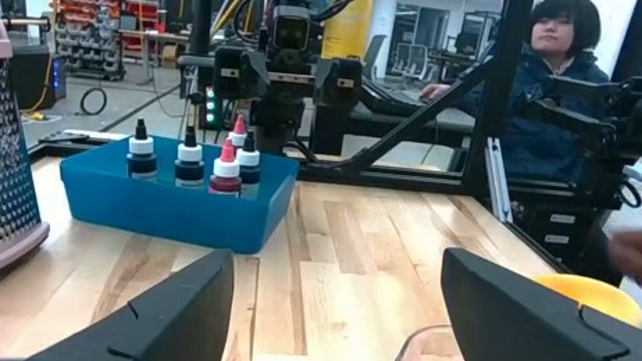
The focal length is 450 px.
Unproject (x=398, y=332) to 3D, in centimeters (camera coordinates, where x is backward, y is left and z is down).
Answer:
(-39.5, -6.7, 13.3)

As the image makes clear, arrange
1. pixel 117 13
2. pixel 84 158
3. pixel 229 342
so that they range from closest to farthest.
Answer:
pixel 229 342 < pixel 84 158 < pixel 117 13

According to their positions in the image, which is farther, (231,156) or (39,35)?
(39,35)

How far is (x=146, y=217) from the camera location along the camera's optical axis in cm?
49.6

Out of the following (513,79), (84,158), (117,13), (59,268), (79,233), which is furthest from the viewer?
(117,13)

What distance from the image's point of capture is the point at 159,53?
4862 millimetres

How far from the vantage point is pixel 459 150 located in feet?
3.658

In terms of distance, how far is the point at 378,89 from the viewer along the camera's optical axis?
3.960 ft

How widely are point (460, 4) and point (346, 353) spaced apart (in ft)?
13.991

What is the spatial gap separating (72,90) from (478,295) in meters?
5.398

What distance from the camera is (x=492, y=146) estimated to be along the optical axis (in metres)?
0.763

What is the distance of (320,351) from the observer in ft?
1.170

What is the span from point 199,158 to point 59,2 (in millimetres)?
5013

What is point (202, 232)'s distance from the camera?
49.1 centimetres

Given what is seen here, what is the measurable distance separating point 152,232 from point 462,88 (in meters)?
0.526

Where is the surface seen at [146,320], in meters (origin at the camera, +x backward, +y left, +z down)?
(-0.067, 0.027, 0.021)

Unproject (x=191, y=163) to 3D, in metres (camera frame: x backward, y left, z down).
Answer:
(-0.512, 0.150, -0.020)

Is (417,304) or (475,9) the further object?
(475,9)

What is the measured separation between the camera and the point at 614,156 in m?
0.809

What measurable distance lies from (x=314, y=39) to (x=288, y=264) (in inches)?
11.96

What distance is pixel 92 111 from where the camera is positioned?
413.1cm

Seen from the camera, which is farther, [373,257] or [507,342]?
[373,257]

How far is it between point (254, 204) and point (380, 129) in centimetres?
69.4
